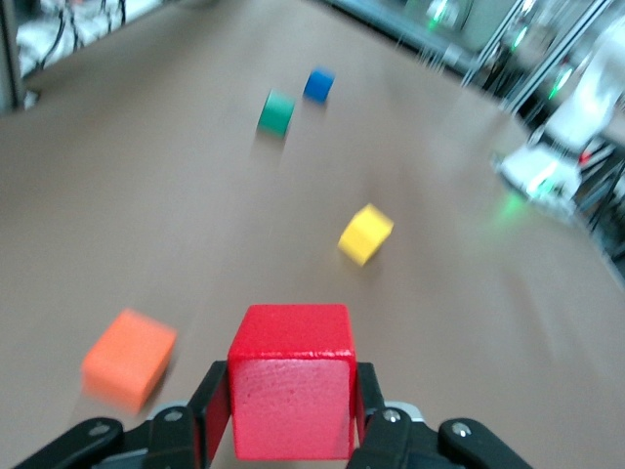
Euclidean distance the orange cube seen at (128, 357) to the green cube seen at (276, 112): 486 millimeters
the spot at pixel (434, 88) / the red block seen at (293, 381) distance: 1404 millimeters
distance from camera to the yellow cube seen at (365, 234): 526 millimeters
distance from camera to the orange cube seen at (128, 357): 294 millimeters
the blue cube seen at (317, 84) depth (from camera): 836 millimeters
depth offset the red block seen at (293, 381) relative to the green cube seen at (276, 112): -515 millimeters
